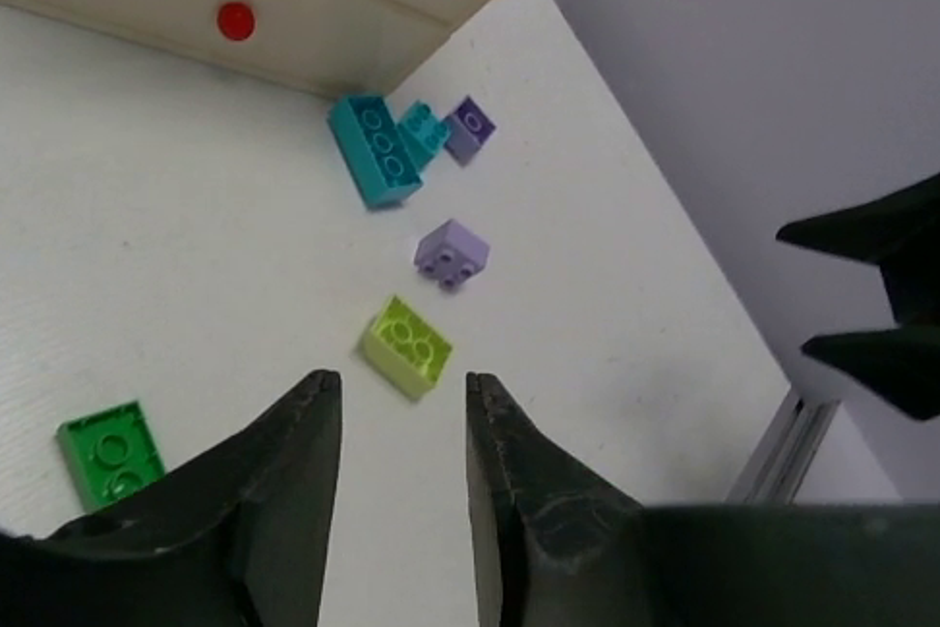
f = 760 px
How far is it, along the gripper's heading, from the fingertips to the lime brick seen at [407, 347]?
Roughly 159 mm
